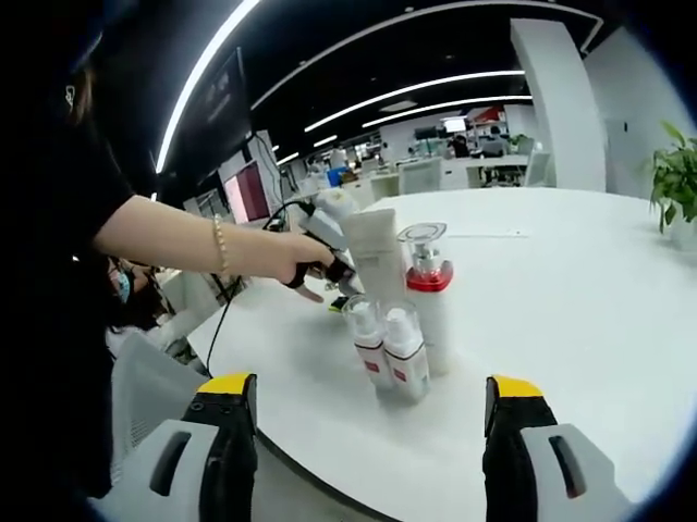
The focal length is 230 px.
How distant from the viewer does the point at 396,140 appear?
5.09 meters

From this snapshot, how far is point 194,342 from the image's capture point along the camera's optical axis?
17.91 inches

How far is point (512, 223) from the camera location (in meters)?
0.53

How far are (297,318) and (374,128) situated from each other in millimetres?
5845

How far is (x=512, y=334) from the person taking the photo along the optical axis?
9.71 inches

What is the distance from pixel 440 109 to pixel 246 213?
5796mm

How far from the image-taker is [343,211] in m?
0.29

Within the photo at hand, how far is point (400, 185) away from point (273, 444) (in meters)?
1.90

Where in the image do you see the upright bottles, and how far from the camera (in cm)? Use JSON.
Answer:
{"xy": [398, 326], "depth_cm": 17.1}

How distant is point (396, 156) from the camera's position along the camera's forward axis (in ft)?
17.20

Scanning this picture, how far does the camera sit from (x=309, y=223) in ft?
0.97

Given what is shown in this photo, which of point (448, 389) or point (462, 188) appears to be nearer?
point (448, 389)

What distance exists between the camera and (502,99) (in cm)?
364.9

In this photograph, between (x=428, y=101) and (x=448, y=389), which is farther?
(x=428, y=101)

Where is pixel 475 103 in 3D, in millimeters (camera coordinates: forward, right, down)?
(4116, 2819, -4220)

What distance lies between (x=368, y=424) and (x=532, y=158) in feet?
6.31

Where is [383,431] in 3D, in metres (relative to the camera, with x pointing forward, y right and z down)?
(0.195, 0.021, 0.164)
